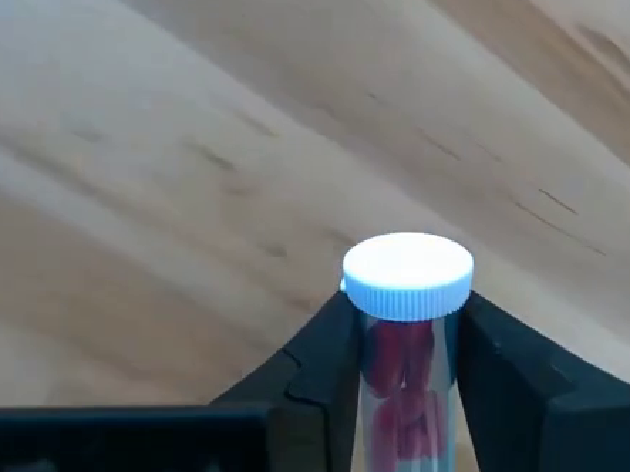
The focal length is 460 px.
Seen from the camera, which is farther off, the spot at x=182, y=147 or the white cap at x=408, y=273? Answer in a sentence.
In this photo, of the spot at x=182, y=147 and the white cap at x=408, y=273, the more distant one is the spot at x=182, y=147.
i need the depth for the spot at x=572, y=4
Measure in inches. Answer in a sentence.
The z-distance from the camera to the spot at x=572, y=4 is 4.6 inches.
Answer this for the image: the spot at x=211, y=306 closer to the camera than the spot at x=208, y=6?
no
Distance, the spot at x=105, y=204 to the white cap at x=408, y=273 (inches)? Answer in a sentence.
Between the spot at x=105, y=204 and the white cap at x=408, y=273, the distance is 3.3 inches.
what depth is the spot at x=105, y=204 at
Measure in inches. Answer in a sentence.
The distance from the camera to the spot at x=105, y=204 is 5.0 inches.
Quick one: depth of the spot at x=117, y=95 (inches)? Answer in a sentence.
The spot at x=117, y=95 lies at roughly 4.7 inches from the camera.
